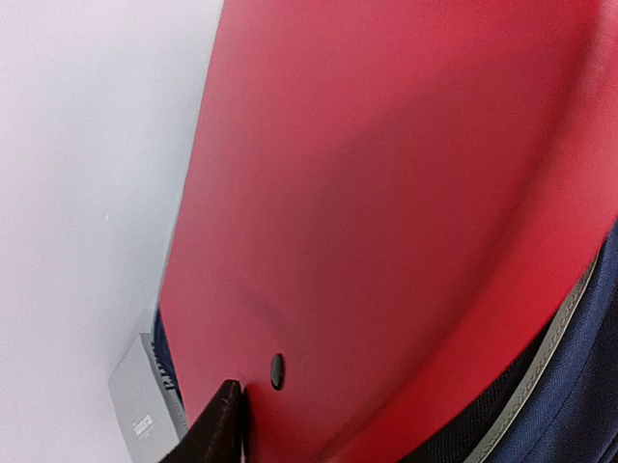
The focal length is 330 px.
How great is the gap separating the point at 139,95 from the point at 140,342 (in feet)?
1.053

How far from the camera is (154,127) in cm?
40.6

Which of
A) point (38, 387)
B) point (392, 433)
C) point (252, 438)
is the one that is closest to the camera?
point (392, 433)

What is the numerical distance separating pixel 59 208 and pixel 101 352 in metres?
0.219

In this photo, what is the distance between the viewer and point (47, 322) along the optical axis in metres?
0.333

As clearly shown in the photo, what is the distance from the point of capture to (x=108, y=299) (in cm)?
40.0

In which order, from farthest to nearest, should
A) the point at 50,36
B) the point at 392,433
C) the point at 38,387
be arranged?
the point at 38,387
the point at 50,36
the point at 392,433

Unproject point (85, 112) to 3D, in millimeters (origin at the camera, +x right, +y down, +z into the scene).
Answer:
(-266, -140, 330)

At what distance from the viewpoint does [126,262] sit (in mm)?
414

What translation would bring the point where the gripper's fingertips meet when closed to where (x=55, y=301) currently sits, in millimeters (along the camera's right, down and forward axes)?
(-322, 48, 247)

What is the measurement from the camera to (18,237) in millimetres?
294

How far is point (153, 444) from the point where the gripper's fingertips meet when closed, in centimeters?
35.8

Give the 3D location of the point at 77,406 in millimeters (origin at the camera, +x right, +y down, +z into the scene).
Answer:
(-343, 279, 372)

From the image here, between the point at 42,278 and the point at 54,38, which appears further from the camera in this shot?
the point at 42,278

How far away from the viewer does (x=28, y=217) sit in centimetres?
30.1

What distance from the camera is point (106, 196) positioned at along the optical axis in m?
0.377

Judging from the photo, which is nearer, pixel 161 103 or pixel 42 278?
pixel 42 278

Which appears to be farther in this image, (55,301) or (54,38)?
(55,301)

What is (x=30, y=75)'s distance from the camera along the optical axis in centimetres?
26.5

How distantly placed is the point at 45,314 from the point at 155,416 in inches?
7.74

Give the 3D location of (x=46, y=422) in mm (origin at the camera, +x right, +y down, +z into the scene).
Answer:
(-384, 299, 330)

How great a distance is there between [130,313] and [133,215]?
0.475 ft

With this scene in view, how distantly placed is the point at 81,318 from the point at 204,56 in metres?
0.417

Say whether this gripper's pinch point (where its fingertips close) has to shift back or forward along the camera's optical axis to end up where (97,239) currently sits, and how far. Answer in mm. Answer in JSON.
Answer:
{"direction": "forward", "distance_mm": 282}

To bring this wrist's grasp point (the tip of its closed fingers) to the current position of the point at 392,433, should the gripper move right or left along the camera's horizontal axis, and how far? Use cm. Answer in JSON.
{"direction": "right", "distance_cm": 1.8}

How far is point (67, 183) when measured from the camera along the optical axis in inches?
13.08

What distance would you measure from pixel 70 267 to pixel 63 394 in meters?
0.203
